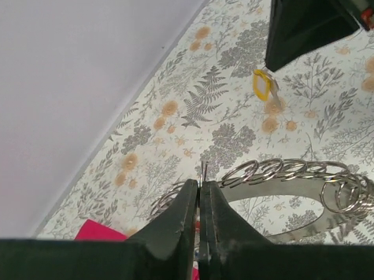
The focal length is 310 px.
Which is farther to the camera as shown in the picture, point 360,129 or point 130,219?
point 130,219

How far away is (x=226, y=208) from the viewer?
10.3 cm

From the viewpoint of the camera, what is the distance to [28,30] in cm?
58.0

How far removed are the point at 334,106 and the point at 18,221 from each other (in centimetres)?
70.1

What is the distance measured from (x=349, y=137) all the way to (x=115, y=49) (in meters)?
0.527

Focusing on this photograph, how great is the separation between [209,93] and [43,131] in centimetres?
36.3

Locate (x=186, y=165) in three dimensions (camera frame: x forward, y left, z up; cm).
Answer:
(59.3, 0.1, -4.8)

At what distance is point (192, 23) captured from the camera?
0.790 m

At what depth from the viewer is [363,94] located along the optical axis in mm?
484

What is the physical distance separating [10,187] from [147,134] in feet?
1.012

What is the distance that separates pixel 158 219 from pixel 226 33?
2.227 ft

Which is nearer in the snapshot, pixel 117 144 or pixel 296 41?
pixel 296 41

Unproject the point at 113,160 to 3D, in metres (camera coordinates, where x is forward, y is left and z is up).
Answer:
(0.698, 0.166, -0.047)

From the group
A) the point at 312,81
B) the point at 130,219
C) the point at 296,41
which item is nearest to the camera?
the point at 296,41

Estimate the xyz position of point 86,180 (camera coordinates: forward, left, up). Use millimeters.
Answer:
(711, 228, -93)

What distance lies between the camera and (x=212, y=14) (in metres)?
0.765

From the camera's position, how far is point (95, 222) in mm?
638

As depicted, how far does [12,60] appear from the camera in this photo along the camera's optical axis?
579 millimetres

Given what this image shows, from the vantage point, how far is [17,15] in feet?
1.839

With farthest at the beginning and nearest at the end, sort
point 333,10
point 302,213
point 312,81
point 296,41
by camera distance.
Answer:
point 312,81, point 302,213, point 296,41, point 333,10

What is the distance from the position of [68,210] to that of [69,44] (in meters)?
0.358

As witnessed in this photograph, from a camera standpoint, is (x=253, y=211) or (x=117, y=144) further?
(x=117, y=144)

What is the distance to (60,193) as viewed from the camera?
0.739 metres
